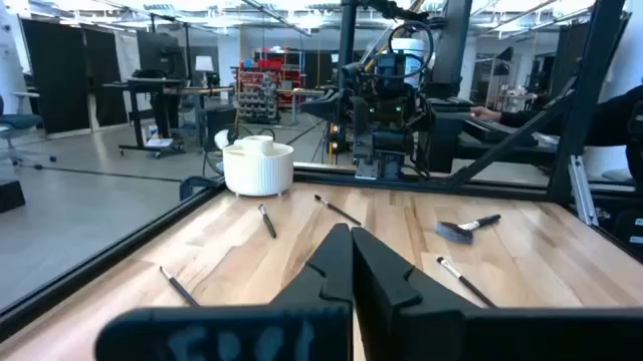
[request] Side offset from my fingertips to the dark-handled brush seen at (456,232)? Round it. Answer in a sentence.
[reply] The lateral shift required before the jaws line up with the dark-handled brush seen at (456,232) is 7 inches to the right.
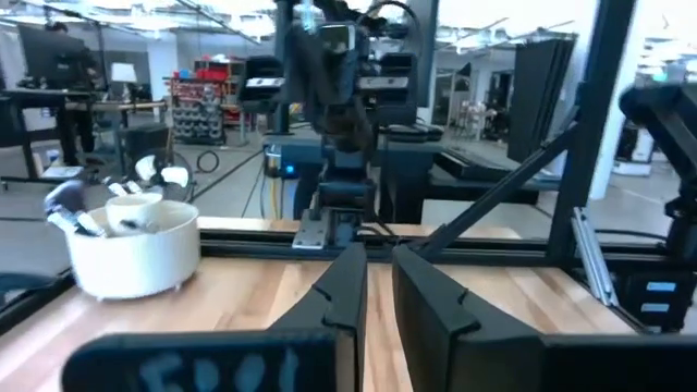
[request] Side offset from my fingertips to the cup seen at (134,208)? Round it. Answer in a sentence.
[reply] The lateral shift required before the jaws line up with the cup seen at (134,208) is 11 inches to the left.
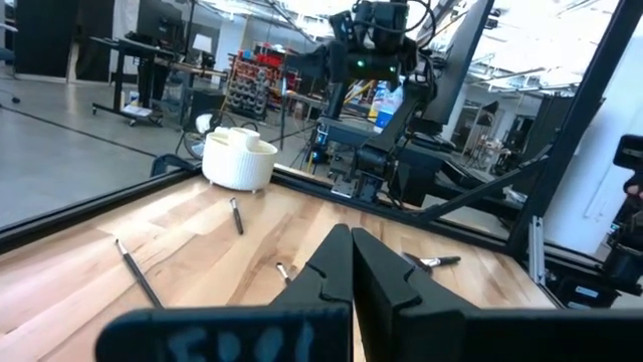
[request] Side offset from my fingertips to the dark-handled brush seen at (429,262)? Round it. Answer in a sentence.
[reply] The lateral shift required before the jaws line up with the dark-handled brush seen at (429,262) is 5 inches to the right.
